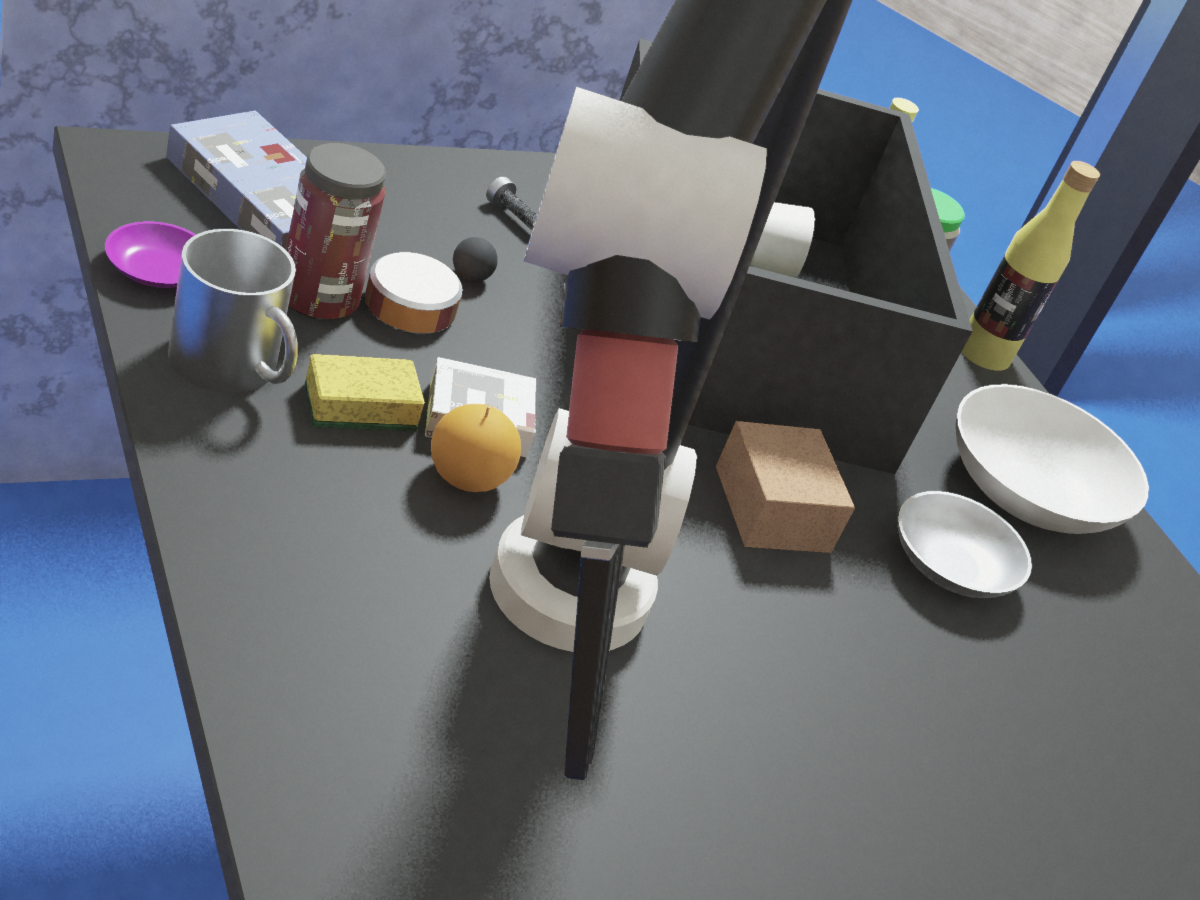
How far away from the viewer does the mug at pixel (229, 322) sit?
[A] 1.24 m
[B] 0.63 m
[A] 1.24 m
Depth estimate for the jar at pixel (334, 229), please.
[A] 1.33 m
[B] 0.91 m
[A] 1.33 m
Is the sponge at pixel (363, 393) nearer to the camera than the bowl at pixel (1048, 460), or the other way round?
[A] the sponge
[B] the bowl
[A] the sponge
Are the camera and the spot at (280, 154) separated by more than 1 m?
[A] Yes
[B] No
[A] Yes
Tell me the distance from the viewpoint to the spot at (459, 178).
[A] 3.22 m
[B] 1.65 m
[B] 1.65 m
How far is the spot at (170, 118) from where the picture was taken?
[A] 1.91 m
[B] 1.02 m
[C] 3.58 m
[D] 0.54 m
[A] 1.91 m
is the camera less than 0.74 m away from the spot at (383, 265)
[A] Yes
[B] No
[B] No
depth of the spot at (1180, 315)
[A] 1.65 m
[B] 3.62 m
[B] 3.62 m
